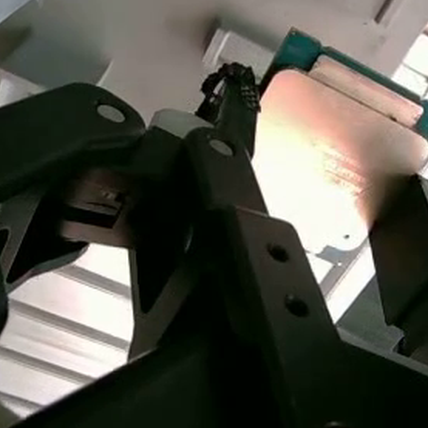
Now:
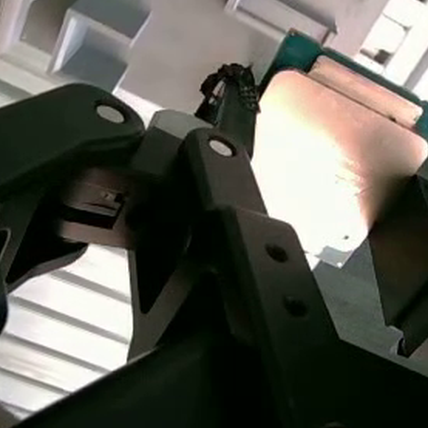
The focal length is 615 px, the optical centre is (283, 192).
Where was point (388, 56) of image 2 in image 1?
hidden
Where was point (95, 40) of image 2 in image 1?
hidden
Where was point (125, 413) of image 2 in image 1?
on the gripper
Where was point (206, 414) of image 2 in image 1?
on the gripper
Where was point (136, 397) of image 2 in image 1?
on the gripper
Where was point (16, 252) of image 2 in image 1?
on the gripper
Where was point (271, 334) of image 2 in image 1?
on the gripper
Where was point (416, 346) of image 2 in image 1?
on the gripper
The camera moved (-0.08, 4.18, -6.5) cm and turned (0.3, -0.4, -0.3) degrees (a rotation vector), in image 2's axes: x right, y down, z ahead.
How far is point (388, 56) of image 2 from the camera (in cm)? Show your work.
In image 1: hidden, so can't triangulate
Depth ≈ 34.6 cm
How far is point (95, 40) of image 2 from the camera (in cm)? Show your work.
In image 1: hidden, so can't triangulate
Depth ≈ 33.2 cm
